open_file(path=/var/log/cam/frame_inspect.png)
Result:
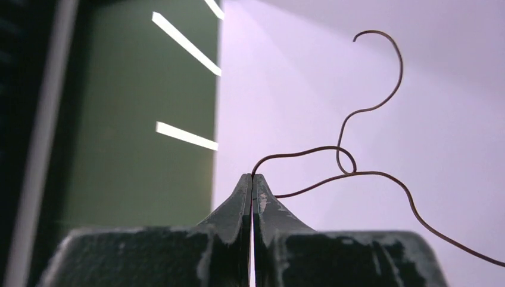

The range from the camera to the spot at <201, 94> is 1099 millimetres.
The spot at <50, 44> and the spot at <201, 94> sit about 978 millimetres from each other.
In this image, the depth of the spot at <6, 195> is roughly 1161 millimetres.
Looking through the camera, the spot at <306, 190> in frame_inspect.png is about 664 millimetres away.
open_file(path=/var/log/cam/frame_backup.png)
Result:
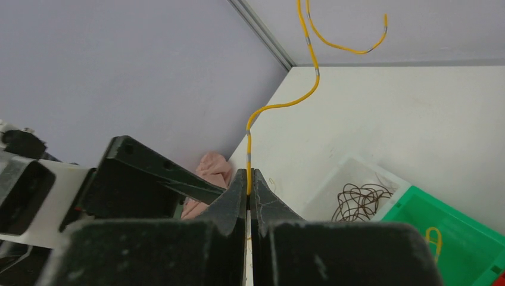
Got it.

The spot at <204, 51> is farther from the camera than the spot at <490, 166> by 372 millimetres.
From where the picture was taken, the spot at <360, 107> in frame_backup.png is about 591 millimetres away.
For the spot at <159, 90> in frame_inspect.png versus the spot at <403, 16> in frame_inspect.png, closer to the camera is the spot at <403, 16> in frame_inspect.png.
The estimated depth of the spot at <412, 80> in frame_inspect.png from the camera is 614 millimetres.
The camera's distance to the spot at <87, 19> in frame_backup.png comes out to 584 millimetres.
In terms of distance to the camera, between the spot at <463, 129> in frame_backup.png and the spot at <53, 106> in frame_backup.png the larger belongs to the spot at <53, 106> in frame_backup.png.
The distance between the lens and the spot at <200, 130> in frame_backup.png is 798 millimetres.
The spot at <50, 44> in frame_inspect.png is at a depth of 1378 millimetres.
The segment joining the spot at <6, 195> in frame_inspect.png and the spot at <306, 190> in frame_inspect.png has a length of 1368 millimetres.
